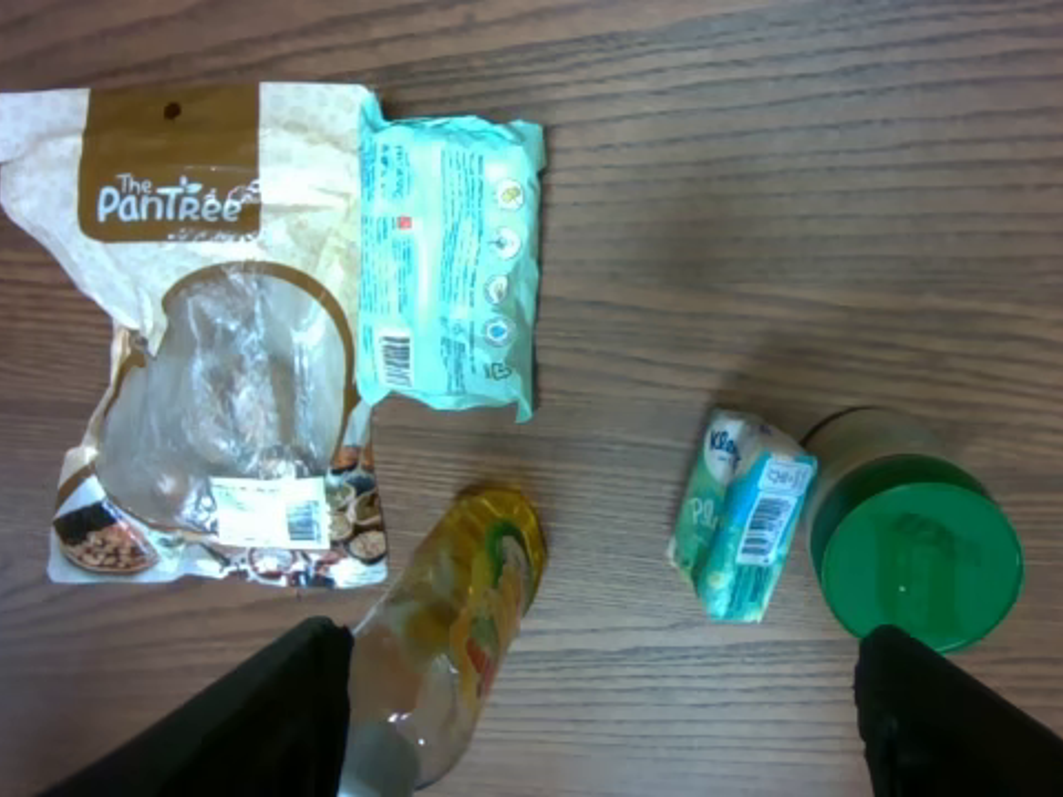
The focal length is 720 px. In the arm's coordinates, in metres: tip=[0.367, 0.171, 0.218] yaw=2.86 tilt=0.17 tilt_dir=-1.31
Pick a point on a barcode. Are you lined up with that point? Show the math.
Barcode: at (771, 510)
Spot straight below the gripper: (669, 330)
Error right in the picture: about 0.042 m
Error up in the picture: about -0.059 m
Picture right, in the arm's axes = (cos(yaw), sin(yaw)) = (cos(2.86), sin(2.86)) = (-0.961, 0.278)
Picture up, in the arm's axes = (-sin(yaw), cos(yaw)) = (-0.278, -0.961)
Move = error right * picture right + error up * picture up = 0.042 * (-0.961, 0.278) + (-0.059) * (-0.278, -0.961) = (-0.024, 0.068) m
New position = tip + move = (0.367, 0.171) + (-0.024, 0.068) = (0.343, 0.239) m
Length of the move = sqrt((-0.024)^2 + 0.068^2) = 0.072 m
Lined up (within 0.02 m)? 0.072 >= 0.02, so no
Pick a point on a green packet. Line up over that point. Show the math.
Green packet: at (446, 167)
Spot straight below the gripper: (669, 330)
Error right in the picture: about -0.085 m
Error up in the picture: about 0.066 m
Picture right, in the arm's axes = (cos(yaw), sin(yaw)) = (cos(2.86), sin(2.86)) = (-0.961, 0.278)
Picture up, in the arm's axes = (-sin(yaw), cos(yaw)) = (-0.278, -0.961)
Move = error right * picture right + error up * picture up = -0.085 * (-0.961, 0.278) + 0.066 * (-0.278, -0.961) = (0.063, -0.087) m
New position = tip + move = (0.367, 0.171) + (0.063, -0.087) = (0.430, 0.084) m
Length of the move = sqrt(0.063^2 + (-0.087)^2) = 0.107 m
Lined up to begin with (within 0.02 m)? 0.107 >= 0.02, so no
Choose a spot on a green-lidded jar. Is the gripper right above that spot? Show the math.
Green-lidded jar: at (915, 545)
Spot straight below the gripper: (669, 330)
Error right in the picture: about 0.084 m
Error up in the picture: about -0.053 m
Picture right, in the arm's axes = (cos(yaw), sin(yaw)) = (cos(2.86), sin(2.86)) = (-0.961, 0.278)
Picture up, in the arm's axes = (-sin(yaw), cos(yaw)) = (-0.278, -0.961)
Move = error right * picture right + error up * picture up = 0.084 * (-0.961, 0.278) + (-0.053) * (-0.278, -0.961) = (-0.066, 0.074) m
New position = tip + move = (0.367, 0.171) + (-0.066, 0.074) = (0.301, 0.245) m
Length of the move = sqrt((-0.066)^2 + 0.074^2) = 0.099 m
Lined up (within 0.02 m)? 0.099 >= 0.02, so no
